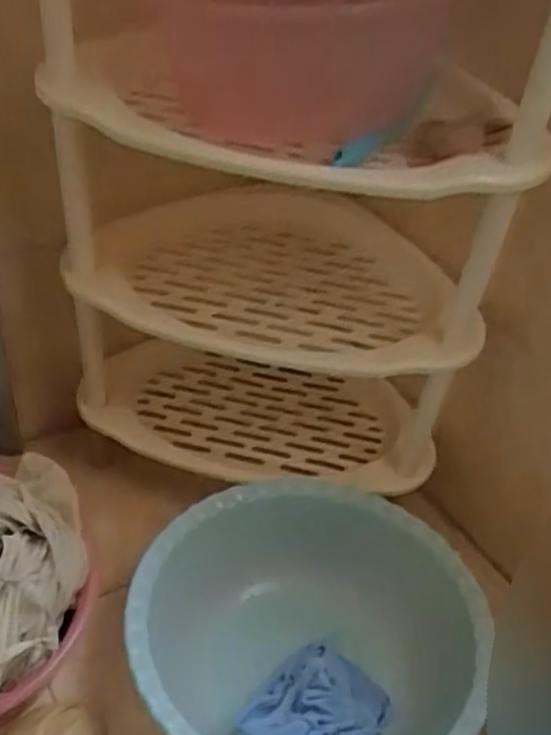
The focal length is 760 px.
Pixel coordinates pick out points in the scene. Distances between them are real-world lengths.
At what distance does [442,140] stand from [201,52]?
220 mm

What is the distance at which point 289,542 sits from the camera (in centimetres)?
86.5

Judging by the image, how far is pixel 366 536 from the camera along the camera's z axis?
842mm

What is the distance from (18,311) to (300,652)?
556 millimetres

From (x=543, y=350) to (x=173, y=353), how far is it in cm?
47.4

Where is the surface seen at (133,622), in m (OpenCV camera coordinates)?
(-0.142, 0.254, 0.709)

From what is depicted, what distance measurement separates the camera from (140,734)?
75.0 centimetres

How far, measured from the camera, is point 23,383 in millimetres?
1039

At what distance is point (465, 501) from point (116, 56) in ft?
2.219

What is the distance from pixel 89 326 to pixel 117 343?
53 millimetres

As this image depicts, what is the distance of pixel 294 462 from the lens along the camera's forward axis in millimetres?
977

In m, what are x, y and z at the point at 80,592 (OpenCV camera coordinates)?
(-0.204, 0.236, 0.748)

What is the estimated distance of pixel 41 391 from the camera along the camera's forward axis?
1046 mm

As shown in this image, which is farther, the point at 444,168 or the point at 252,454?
the point at 252,454

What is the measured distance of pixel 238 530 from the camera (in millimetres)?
860

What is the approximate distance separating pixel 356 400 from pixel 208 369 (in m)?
0.211

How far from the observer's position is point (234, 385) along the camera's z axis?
1.072m

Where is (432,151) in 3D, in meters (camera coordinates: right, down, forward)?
(0.137, -0.181, 0.732)

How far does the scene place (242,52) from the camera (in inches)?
26.53
